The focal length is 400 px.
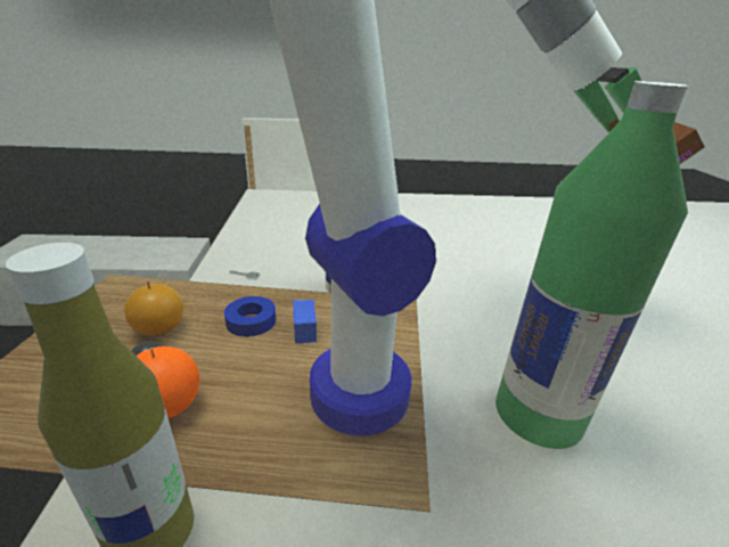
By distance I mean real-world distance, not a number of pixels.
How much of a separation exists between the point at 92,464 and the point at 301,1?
0.896 feet

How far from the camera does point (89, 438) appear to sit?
8.31 inches

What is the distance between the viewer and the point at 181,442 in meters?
0.37

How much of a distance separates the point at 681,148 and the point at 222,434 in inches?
22.07

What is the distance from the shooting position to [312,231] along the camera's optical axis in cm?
34.1

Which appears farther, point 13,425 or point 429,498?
point 13,425

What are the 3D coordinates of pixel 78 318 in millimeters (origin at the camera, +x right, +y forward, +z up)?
(-139, 196, -22)

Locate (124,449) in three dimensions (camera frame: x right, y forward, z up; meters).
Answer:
(-0.134, 0.225, -0.098)

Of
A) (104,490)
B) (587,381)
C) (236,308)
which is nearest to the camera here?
(104,490)

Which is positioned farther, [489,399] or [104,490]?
[489,399]

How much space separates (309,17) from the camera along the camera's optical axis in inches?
8.56

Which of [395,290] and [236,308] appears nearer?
[395,290]

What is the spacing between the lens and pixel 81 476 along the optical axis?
0.22 metres

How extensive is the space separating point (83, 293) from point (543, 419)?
14.50 inches

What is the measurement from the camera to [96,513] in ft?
0.79

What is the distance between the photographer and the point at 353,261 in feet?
0.94

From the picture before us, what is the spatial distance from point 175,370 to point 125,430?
152 millimetres

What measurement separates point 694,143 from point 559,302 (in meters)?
0.28

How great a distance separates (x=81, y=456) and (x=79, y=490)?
1.34 inches

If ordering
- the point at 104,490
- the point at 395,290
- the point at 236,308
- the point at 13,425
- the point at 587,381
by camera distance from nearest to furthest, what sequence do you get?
the point at 104,490 → the point at 395,290 → the point at 587,381 → the point at 13,425 → the point at 236,308

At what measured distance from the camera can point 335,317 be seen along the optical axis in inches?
13.99

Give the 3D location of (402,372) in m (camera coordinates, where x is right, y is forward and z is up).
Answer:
(0.039, 0.411, -0.100)

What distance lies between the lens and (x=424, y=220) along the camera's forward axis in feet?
2.86
